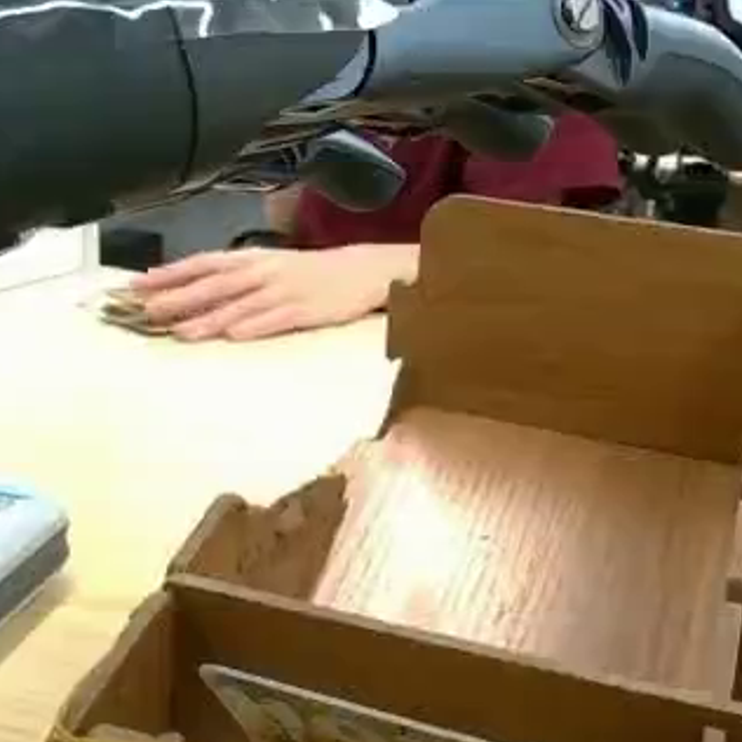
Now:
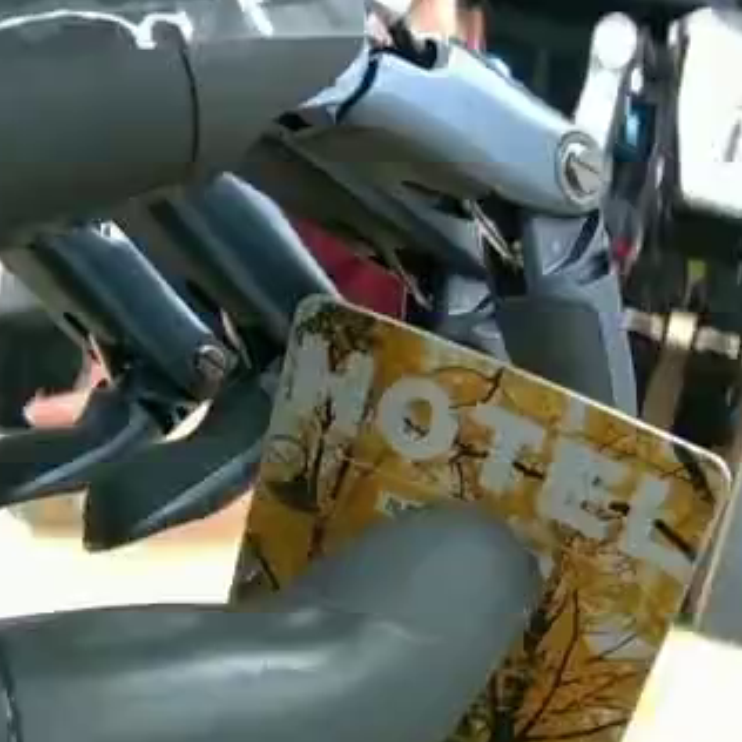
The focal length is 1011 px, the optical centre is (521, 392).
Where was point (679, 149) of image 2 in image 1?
out of view
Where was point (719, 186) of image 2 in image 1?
out of view
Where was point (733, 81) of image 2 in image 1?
out of view
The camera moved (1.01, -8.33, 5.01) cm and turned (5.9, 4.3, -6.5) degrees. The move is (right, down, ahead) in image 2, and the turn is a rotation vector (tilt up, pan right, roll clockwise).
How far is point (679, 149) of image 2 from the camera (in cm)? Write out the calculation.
Same point in image 1: out of view, so can't triangulate
Estimated depth ≈ 194.3 cm
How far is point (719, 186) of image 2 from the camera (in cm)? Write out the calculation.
Same point in image 1: out of view, so can't triangulate
Estimated depth ≈ 194.0 cm
